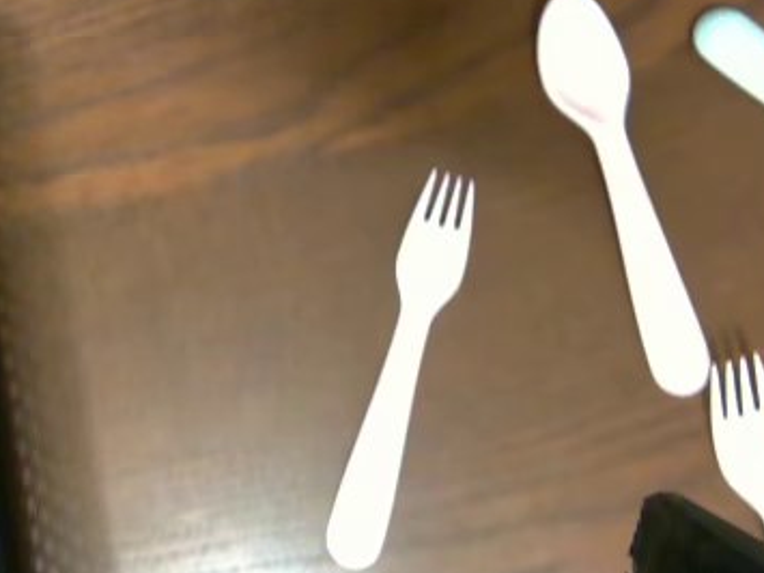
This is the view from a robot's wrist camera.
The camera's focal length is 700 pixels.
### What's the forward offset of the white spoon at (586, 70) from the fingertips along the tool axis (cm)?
21.5 cm

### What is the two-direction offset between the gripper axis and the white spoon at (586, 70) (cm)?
11.2 cm right; 3.4 cm up

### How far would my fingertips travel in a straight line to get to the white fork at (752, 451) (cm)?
24.5 cm

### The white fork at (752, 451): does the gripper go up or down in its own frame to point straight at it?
down

